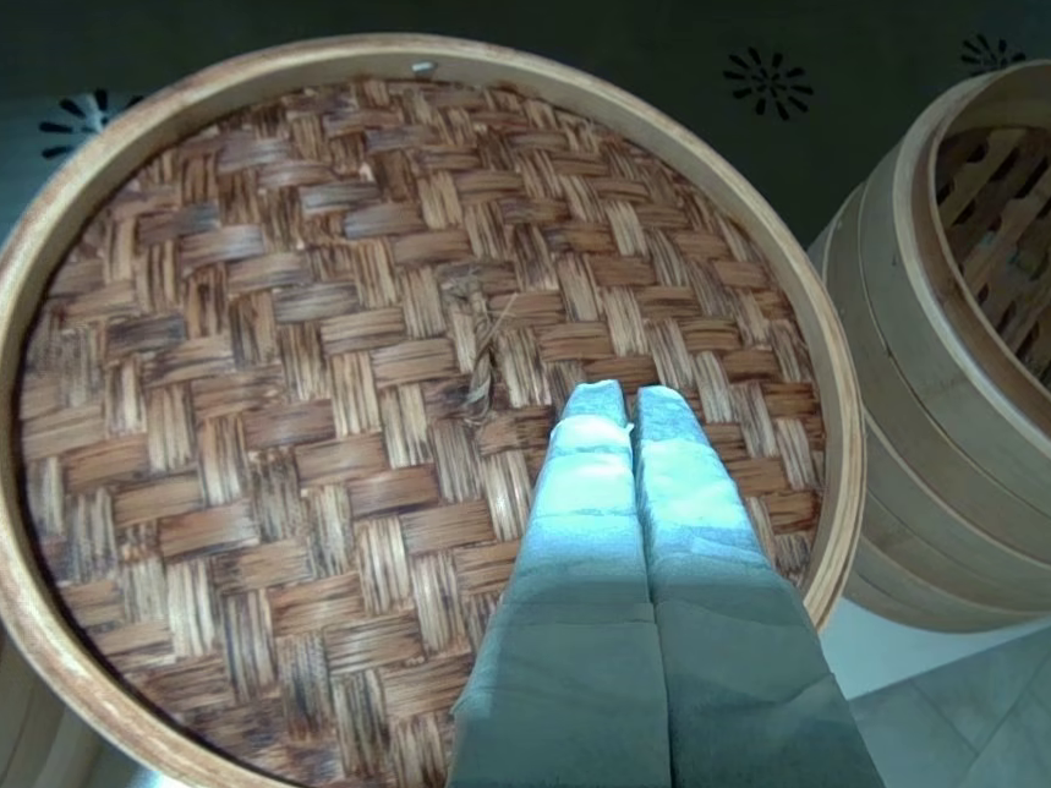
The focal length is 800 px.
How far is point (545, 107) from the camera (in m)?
0.30
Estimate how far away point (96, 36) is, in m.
0.53
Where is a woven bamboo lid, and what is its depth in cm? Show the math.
Location: (410, 403)
Endpoints: (4, 617), (772, 208)
Apparent span = √((772 - 4)² + (617 - 208)²) = 870 px
Actual span ≈ 26.5 cm
Depth = focal length · actual span / apparent span = 800 · 26.5 / 870 = 24.4 cm
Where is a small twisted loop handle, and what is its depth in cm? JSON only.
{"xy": [480, 356], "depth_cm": 23.3}
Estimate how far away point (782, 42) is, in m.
0.64
